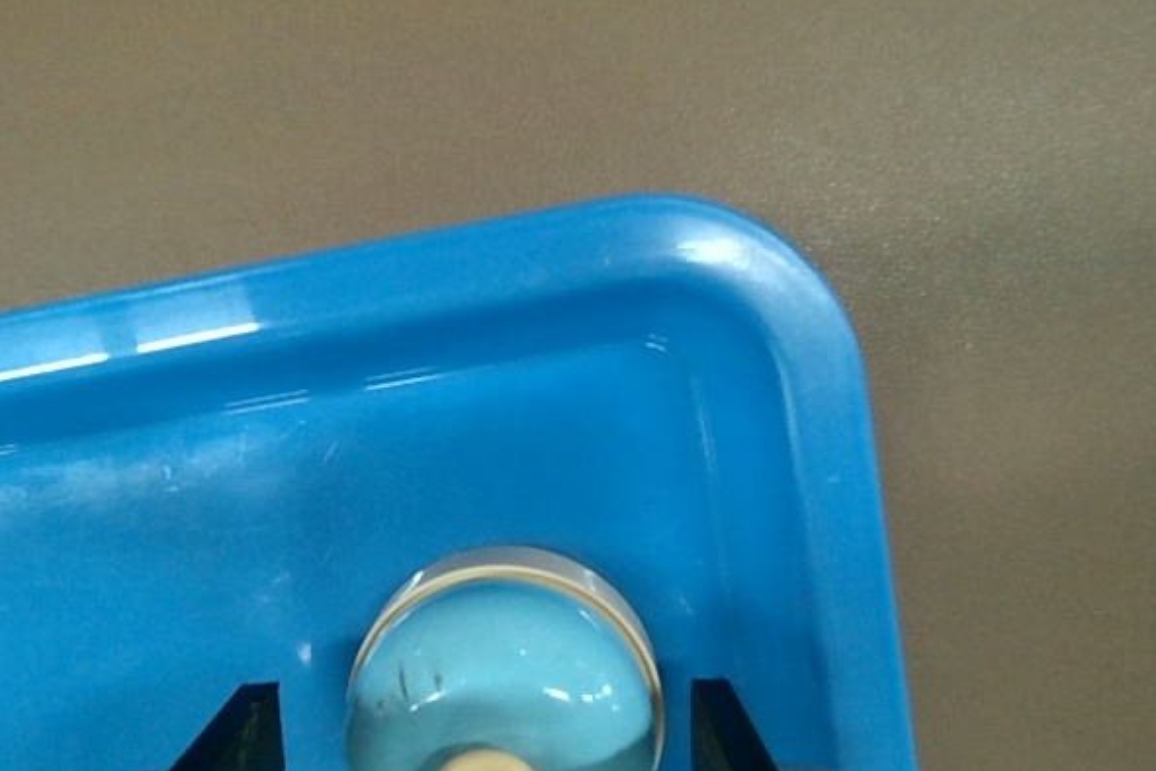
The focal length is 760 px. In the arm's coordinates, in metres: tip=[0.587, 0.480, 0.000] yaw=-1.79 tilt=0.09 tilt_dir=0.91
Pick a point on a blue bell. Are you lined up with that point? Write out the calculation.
Blue bell: at (505, 705)
Where the gripper would land: (484, 699)
Gap right in the picture ≈ 0.008 m
Gap up in the picture ≈ 0.014 m
Picture right, in the arm's axes = (cos(yaw), sin(yaw)) = (cos(-1.79), sin(-1.79)) = (-0.217, -0.976)
Picture up, in the arm's axes = (-sin(yaw), cos(yaw)) = (0.976, -0.217)
Move = gap right × picture right + gap up × picture up = 0.008 × (-0.217, -0.976) + 0.014 × (0.976, -0.217) = (0.012, -0.011) m
New position = tip + move = (0.587, 0.480) + (0.012, -0.011) = (0.599, 0.469) m
Distance to move = √(0.012² + (-0.011)²) = 0.016 m
Lined up (within 0.02 m)? 0.016 < 0.02, so yes
